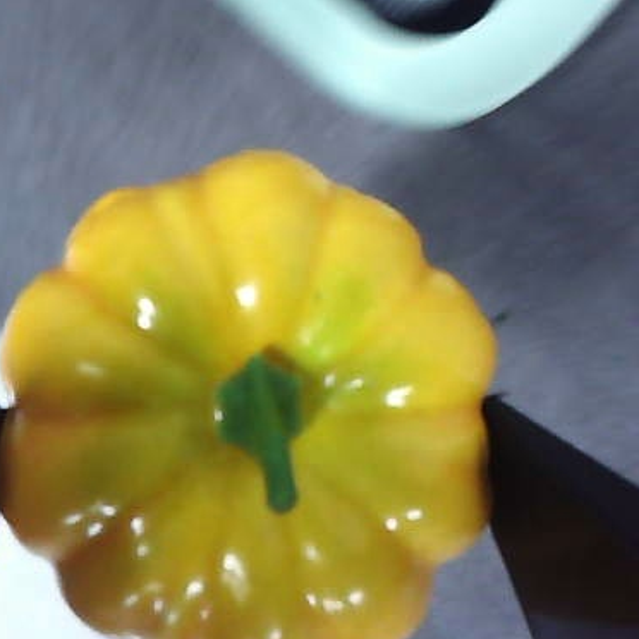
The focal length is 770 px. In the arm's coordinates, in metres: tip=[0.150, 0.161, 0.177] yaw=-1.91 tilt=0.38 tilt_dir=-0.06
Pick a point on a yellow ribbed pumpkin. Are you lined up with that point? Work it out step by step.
Yellow ribbed pumpkin: pixel (249, 407)
Where the gripper would land: (246, 427)
Error right in the picture ≈ 0.002 m
Error up in the picture ≈ 0.008 m
Picture right, in the arm's axes = (cos(yaw), sin(yaw)) = (cos(-1.91), sin(-1.91)) = (-0.333, -0.943)
Picture up, in the arm's axes = (-sin(yaw), cos(yaw)) = (0.943, -0.333)
Move = error right × picture right + error up × picture up = 0.002 × (-0.333, -0.943) + 0.008 × (0.943, -0.333) = (0.007, -0.005) m
Target = tip + move = (0.150, 0.161) + (0.007, -0.005) = (0.157, 0.156) m
Length of the move = √(0.007² + (-0.005)²) = 0.009 m
Lined up (within 0.02 m)? 0.009 < 0.02, so yes
